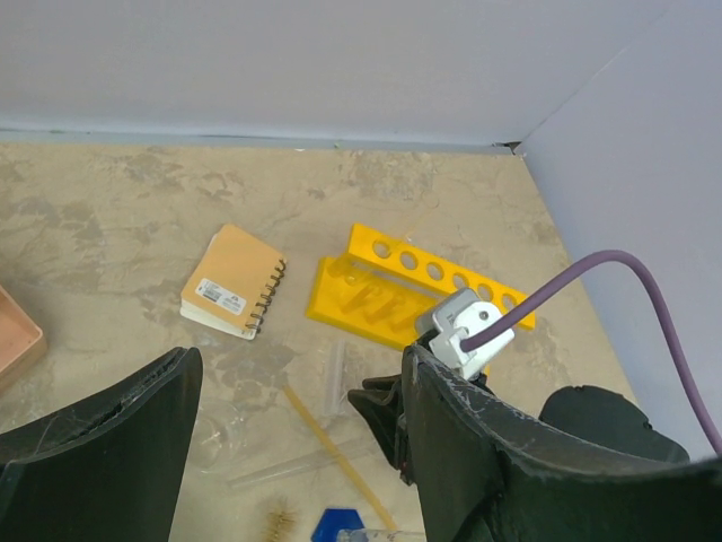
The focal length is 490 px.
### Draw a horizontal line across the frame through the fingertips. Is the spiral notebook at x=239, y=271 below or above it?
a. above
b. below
a

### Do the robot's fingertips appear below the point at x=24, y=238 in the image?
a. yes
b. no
a

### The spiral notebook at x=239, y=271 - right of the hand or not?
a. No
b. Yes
a

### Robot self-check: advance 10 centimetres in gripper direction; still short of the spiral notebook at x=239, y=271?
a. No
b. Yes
b

